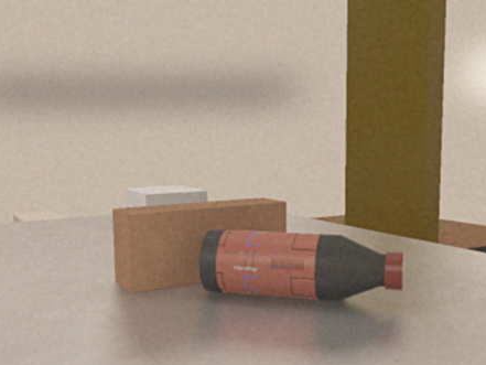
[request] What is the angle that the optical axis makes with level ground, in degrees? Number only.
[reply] 4
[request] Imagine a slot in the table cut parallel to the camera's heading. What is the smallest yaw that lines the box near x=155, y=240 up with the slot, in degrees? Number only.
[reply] 60
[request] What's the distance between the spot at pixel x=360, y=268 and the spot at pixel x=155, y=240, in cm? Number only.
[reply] 17.7
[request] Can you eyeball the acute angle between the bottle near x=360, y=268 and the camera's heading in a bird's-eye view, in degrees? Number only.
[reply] 73
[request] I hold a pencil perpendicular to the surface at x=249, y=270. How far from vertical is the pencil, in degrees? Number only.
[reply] 89
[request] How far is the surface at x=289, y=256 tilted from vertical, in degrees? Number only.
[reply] 28
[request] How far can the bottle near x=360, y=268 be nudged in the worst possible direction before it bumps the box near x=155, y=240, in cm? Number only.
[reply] 0.7
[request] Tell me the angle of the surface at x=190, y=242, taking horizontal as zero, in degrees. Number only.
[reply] 90
